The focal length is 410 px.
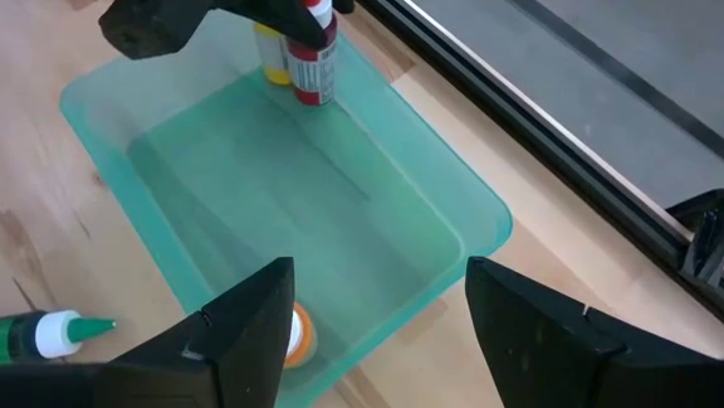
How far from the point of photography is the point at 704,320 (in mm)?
295

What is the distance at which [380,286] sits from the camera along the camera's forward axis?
0.292m

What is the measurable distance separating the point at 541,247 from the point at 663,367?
275 mm

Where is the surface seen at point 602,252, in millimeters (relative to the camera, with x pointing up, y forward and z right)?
(-37, 310, 182)

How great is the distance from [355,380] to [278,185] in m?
0.153

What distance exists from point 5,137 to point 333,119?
0.871ft

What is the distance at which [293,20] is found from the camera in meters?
0.229

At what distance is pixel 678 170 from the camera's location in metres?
1.327

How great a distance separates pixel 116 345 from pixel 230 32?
0.276 metres

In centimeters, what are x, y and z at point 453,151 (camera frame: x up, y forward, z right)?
(4.2, 33.0, 7.3)

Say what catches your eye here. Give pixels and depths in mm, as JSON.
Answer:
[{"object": "red-capped bottle", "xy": [313, 48], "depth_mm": 256}]

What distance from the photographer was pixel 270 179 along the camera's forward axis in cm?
32.0

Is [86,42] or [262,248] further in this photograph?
[86,42]

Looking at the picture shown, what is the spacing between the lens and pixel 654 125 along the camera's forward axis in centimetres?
139.1

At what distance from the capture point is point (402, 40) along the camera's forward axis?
14.77 inches

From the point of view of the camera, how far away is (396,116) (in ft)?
1.134

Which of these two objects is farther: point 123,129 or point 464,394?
point 123,129

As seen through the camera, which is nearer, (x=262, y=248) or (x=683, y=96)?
(x=262, y=248)
